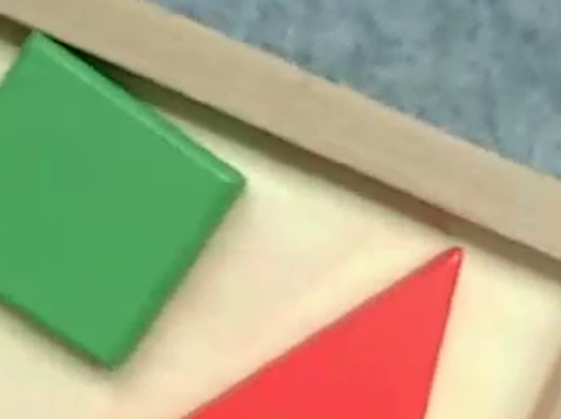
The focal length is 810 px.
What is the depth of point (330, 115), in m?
0.116
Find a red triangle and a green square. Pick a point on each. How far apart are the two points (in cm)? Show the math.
Red triangle: pixel (343, 396), depth ≈ 12.1 cm
Green square: pixel (76, 203), depth ≈ 11.5 cm
Offset across the image ≈ 4.7 cm
Depth offset = 12.1 - 11.5 = 0.6 cm
Distance = √(offset across the image² + depth offset²) = √(4.7² + 0.6²) = 4.7 cm
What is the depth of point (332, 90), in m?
0.116
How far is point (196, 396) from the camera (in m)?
0.129
